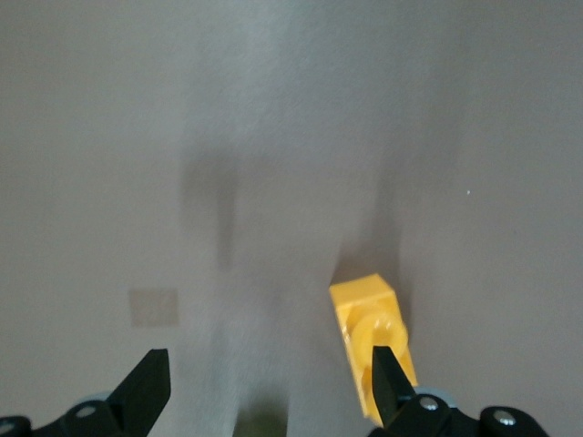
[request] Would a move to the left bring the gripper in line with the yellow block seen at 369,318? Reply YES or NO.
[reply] NO
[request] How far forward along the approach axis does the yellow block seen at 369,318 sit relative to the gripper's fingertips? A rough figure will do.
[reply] 0.01 m
